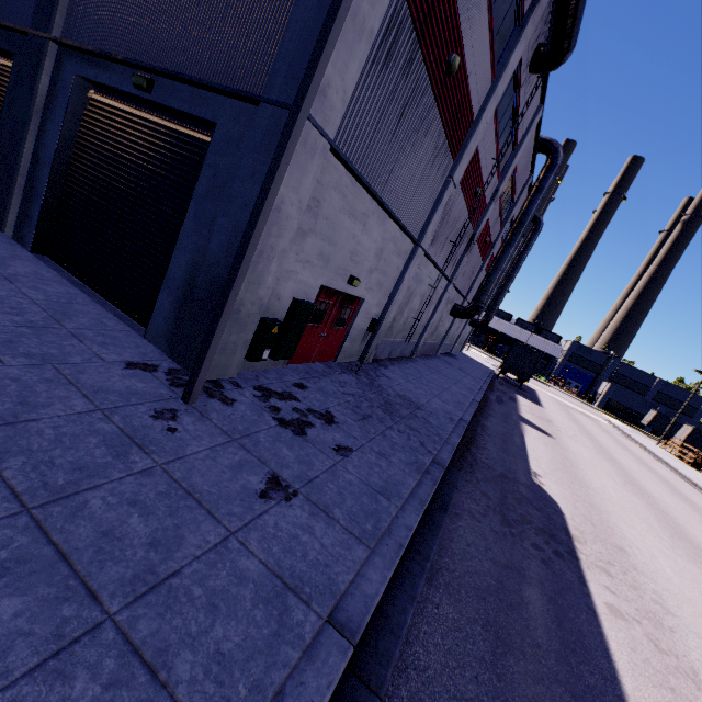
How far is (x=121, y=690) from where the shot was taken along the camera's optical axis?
2232 mm

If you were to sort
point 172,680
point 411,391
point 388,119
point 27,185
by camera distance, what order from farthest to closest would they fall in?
point 411,391, point 27,185, point 388,119, point 172,680

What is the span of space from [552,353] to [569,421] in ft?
182

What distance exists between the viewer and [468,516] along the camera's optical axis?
22.4ft

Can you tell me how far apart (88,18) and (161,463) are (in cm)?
1055

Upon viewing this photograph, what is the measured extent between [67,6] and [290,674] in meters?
13.7

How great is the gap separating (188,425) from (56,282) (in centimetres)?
566

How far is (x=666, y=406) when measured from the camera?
67438 mm

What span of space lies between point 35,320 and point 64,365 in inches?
62.3

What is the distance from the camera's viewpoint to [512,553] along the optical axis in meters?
6.29

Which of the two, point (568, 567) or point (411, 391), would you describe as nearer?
point (568, 567)

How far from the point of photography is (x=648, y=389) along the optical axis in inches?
2699

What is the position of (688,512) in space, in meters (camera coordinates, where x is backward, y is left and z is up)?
(-16.03, -15.41, -7.39)

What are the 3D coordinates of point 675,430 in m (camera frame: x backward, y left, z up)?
(-54.78, -50.59, -12.41)

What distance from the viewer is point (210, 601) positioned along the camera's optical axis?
297 centimetres

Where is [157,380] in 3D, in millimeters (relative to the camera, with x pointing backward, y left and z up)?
(-5898, 3253, -488)

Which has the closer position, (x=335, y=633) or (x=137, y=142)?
(x=335, y=633)

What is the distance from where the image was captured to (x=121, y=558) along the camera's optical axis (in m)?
2.98

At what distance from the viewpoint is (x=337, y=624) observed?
326 cm

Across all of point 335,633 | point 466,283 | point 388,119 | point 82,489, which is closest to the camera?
point 335,633

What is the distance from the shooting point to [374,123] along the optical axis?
7547 mm

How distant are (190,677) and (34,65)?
1303cm

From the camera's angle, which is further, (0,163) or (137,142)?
(0,163)
